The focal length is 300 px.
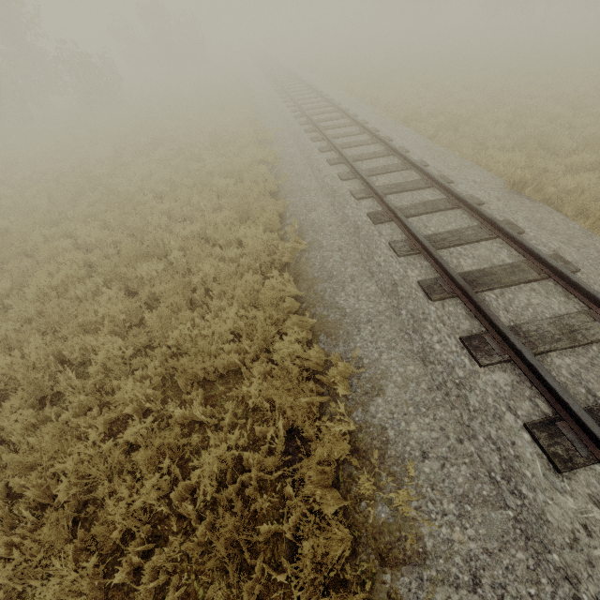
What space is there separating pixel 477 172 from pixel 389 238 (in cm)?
439

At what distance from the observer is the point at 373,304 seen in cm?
495

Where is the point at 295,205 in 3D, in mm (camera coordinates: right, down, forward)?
(-110, -2447, 7793)

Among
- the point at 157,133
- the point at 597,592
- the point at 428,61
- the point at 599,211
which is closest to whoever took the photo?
the point at 597,592

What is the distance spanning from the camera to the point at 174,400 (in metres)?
4.45

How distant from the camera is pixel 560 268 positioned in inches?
180

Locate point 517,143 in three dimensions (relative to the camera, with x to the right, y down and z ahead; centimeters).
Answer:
(693, -496, 954)

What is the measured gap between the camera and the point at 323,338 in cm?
475

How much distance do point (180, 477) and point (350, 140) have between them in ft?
36.0

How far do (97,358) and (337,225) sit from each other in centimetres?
525

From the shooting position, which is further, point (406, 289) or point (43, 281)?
point (43, 281)

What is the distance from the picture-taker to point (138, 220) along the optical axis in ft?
25.5

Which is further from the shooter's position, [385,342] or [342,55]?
[342,55]

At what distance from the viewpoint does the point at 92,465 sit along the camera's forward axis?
383cm

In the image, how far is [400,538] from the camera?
287 cm

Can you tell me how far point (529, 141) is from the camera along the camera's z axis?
938 cm

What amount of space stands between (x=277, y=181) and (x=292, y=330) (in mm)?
6293

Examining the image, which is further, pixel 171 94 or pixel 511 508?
pixel 171 94

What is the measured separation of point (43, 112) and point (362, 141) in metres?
25.6

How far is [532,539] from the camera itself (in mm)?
2654

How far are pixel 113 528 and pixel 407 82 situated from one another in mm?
22809

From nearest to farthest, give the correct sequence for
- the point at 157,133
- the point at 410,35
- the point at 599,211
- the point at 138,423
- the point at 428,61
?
1. the point at 138,423
2. the point at 599,211
3. the point at 157,133
4. the point at 428,61
5. the point at 410,35
